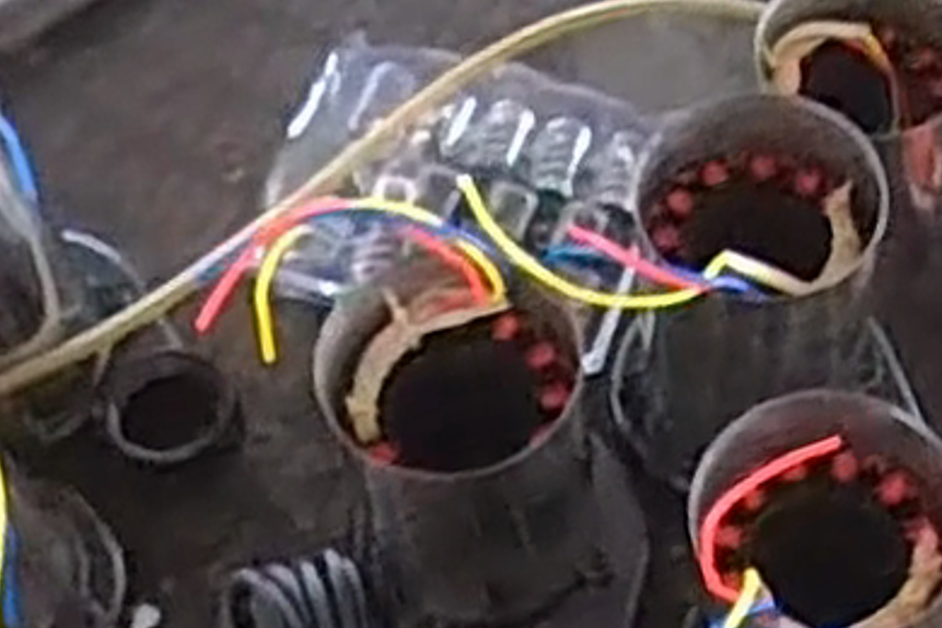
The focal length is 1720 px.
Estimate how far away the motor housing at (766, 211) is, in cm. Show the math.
Edge pixels: (733, 95), (684, 489)
Actual span ~ 16.1 cm
Span in pixels = sqrt((733 - 684)**2 + (489 - 95)**2) = 397 px
Depth = focal length * actual span / span in pixels = 1720 * 16.1 / 397 = 69.8 cm
